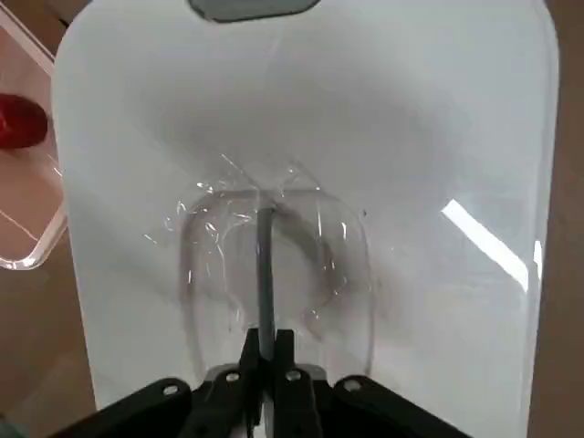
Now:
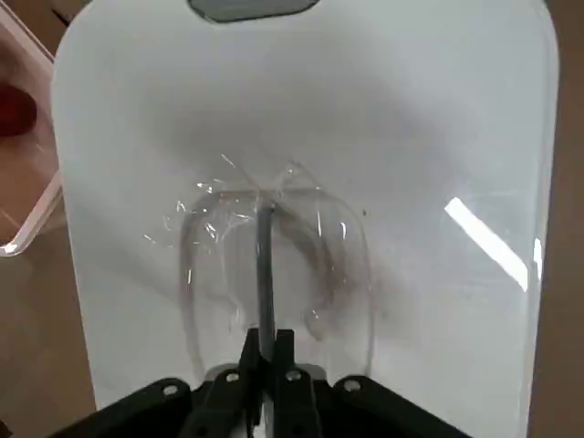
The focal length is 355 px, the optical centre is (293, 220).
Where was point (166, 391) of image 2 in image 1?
on the gripper
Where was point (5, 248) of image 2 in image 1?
[23, 262]
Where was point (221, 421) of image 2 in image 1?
on the gripper
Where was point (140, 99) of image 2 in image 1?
[162, 114]
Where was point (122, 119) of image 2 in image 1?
[145, 136]
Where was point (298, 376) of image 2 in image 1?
on the gripper
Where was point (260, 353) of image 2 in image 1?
on the gripper
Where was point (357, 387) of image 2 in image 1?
on the gripper
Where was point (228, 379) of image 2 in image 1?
on the gripper
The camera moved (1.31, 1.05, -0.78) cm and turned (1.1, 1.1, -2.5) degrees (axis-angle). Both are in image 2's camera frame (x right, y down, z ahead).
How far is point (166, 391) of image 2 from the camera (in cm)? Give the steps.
In image 1: it moves with the camera, so can't triangulate
Depth by eye ≈ 10.2 cm
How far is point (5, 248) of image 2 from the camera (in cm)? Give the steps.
In image 1: (23, 262)
Lens distortion: small
With the camera's turn undone = (23, 262) rotated by (-1.1, -1.1, 2.5) degrees = (10, 257)
Disparity in y = 257 − 248 = 9 px, too small to triangulate
Depth by eye ≈ 38.8 cm
